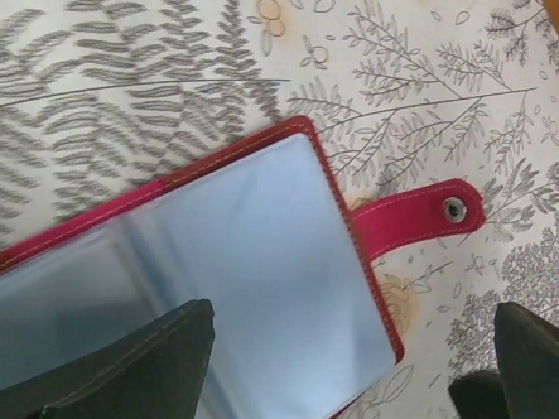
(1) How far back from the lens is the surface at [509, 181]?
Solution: About 26.2 cm.
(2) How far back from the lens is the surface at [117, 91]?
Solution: About 16.7 cm.
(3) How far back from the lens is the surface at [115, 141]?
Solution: About 16.6 cm.
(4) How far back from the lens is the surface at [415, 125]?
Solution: About 22.9 cm.
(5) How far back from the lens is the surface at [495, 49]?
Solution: About 25.9 cm.
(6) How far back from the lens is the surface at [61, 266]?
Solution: About 15.5 cm.
